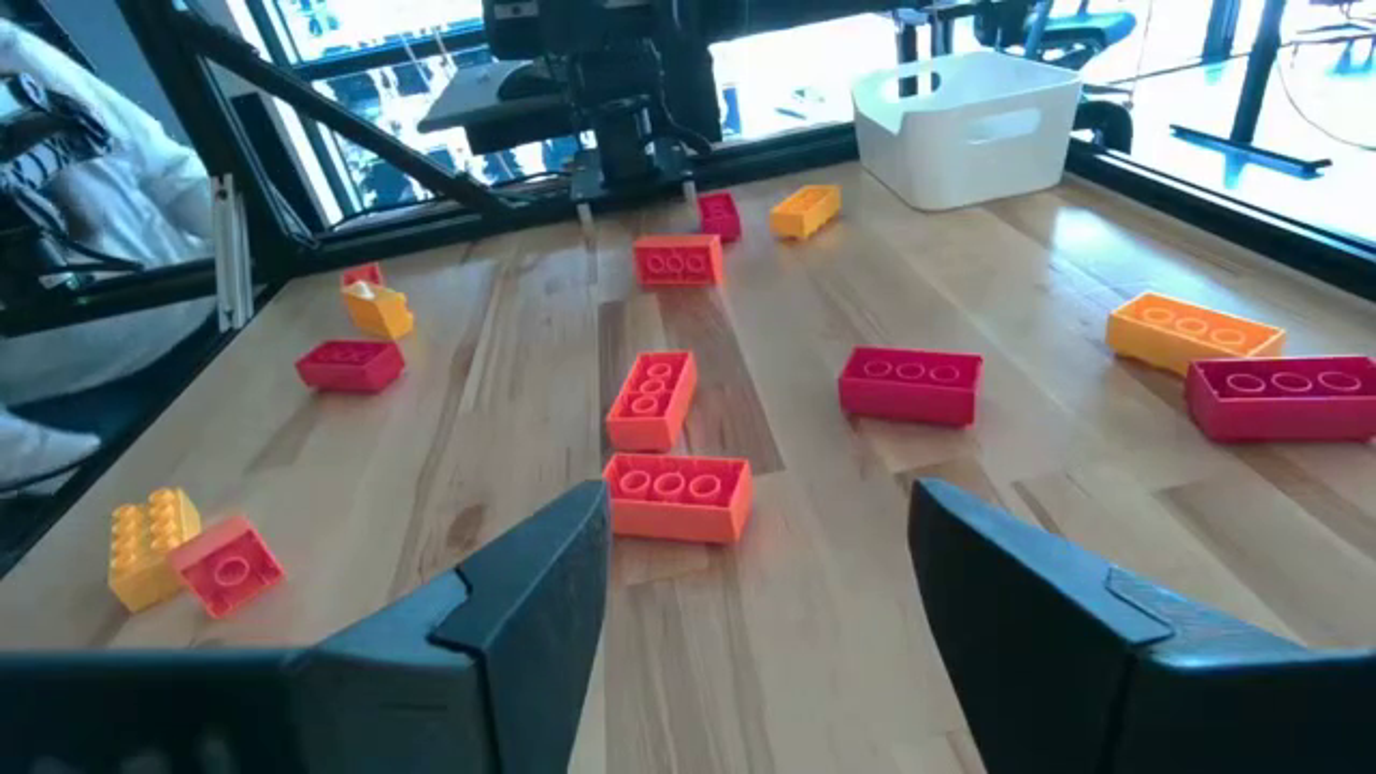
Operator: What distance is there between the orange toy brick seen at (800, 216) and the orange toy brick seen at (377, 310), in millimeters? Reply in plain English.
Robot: Just about 331 mm.
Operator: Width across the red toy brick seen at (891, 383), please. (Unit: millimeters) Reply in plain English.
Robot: Around 35 mm across.
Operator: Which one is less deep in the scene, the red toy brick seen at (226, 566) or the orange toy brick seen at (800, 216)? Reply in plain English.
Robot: It's the red toy brick.
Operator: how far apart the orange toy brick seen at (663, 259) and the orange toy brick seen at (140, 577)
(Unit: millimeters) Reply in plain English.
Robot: The distance is about 357 mm.
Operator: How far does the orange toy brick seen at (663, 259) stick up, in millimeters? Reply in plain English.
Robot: I'd say 30 mm.
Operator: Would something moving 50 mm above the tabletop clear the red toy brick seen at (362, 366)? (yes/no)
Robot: yes
